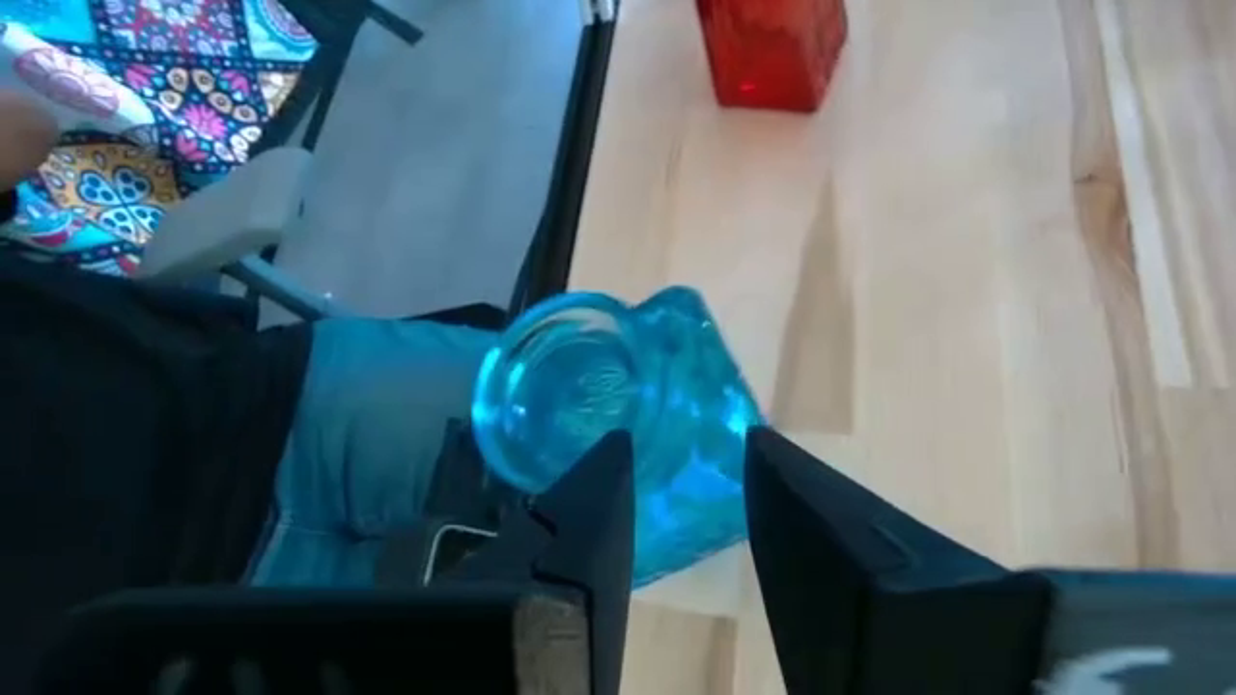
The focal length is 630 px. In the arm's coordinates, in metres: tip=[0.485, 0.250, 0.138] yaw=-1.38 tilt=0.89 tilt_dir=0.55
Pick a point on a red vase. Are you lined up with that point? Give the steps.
Red vase: at (775, 39)
Where the gripper would land if lowered straight down: (813, 557)
Error right in the image ≈ 0.017 m, after correcting for the viewing angle (in raw pixels, the point is left of the landing spot)
Error up in the image ≈ 0.204 m
Image right, in the arm's axes = (cos(yaw), sin(yaw)) = (cos(-1.38), sin(-1.38)) = (0.190, -0.982)
Image up, in the arm's axes = (-sin(yaw), cos(yaw)) = (0.982, 0.190)
Move = error right * image right + error up * image up = 0.017 * (0.190, -0.982) + 0.204 * (0.982, 0.190) = (0.204, 0.022) m
Target = tip + move = (0.485, 0.250) + (0.204, 0.022) = (0.689, 0.272) m
Length of the move = sqrt(0.204^2 + 0.022^2) = 0.205 m
Lined up (within 0.02 m)? 0.205 >= 0.02, so no
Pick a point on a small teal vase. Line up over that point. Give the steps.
Small teal vase: at (603, 365)
Where the gripper would land if lowered straight down: (813, 557)
Error right in the image ≈ -0.028 m
Error up in the image ≈ 0.032 m
Image right, in the arm's axes = (cos(yaw), sin(yaw)) = (cos(-1.38), sin(-1.38)) = (0.190, -0.982)
Image up, in the arm's axes = (-sin(yaw), cos(yaw)) = (0.982, 0.190)
Move = error right * image right + error up * image up = -0.028 * (0.190, -0.982) + 0.032 * (0.982, 0.190) = (0.026, 0.034) m
Target = tip + move = (0.485, 0.250) + (0.026, 0.034) = (0.511, 0.284) m
Length of the move = sqrt(0.026^2 + 0.034^2) = 0.043 m
Already lined up (within 0.02 m)? 0.043 >= 0.02, so no
